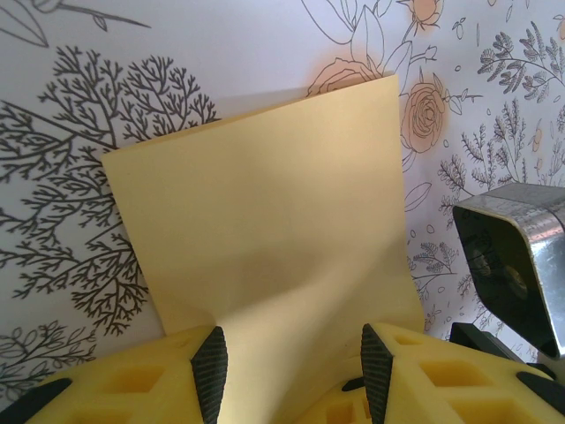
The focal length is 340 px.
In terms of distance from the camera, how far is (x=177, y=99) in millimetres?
75

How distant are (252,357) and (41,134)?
7.8 cm

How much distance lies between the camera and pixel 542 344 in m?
0.102

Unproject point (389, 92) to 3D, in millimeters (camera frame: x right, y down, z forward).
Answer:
(35, -40, 115)

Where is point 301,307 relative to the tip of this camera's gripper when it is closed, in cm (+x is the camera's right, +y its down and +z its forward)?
(0.3, -0.4, 1.7)

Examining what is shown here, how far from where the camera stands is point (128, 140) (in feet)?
0.233

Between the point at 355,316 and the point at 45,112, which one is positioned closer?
the point at 45,112

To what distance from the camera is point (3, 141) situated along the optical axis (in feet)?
0.195

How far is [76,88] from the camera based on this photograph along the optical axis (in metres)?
0.064

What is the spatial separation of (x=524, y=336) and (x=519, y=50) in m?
0.138

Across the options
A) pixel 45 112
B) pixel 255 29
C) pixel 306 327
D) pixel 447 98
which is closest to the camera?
pixel 45 112

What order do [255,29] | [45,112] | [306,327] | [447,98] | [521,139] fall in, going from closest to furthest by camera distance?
[45,112], [255,29], [306,327], [447,98], [521,139]

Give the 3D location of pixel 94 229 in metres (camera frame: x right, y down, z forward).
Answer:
(-0.039, 0.003, 0.071)

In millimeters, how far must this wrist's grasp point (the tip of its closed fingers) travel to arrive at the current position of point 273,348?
16

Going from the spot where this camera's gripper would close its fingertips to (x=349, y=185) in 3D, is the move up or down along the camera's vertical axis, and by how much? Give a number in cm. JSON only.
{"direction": "up", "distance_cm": 4.3}

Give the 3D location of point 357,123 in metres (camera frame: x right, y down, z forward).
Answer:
(0.023, -0.028, 0.108)

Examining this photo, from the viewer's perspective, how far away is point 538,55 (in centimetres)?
18.0

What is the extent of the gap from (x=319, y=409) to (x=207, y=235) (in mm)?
80

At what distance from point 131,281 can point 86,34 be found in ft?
0.166

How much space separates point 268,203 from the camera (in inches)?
3.71

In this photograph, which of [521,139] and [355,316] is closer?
[355,316]

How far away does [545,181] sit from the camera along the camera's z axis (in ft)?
0.738

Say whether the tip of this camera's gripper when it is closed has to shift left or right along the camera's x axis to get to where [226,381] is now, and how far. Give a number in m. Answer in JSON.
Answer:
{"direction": "left", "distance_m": 0.019}

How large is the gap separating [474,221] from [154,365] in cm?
10.3

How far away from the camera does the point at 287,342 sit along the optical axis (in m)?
0.110

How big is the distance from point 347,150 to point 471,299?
137 mm

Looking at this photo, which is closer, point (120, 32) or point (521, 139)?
point (120, 32)
